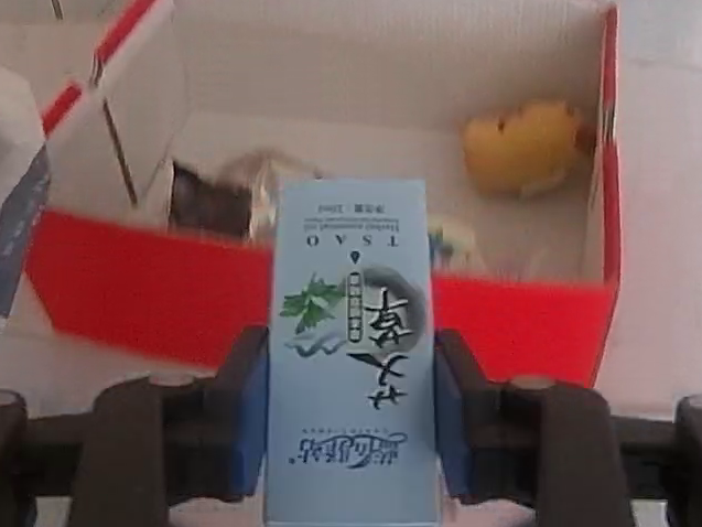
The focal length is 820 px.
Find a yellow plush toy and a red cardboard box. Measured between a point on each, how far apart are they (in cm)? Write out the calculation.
Yellow plush toy: pixel (528, 149), depth ~ 44.8 cm
Red cardboard box: pixel (357, 74), depth ~ 50.3 cm
Gap in the image plane ~ 10.5 cm
Depth gap = 50.3 - 44.8 = 5.5 cm
Straight-line distance = sqrt(gap in the image plane**2 + depth gap**2) = sqrt(10.5**2 + 5.5**2) = 11.9 cm
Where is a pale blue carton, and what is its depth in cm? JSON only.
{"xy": [351, 323], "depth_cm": 13.2}
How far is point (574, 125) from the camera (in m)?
0.446
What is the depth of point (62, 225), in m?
0.338
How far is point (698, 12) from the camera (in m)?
1.215
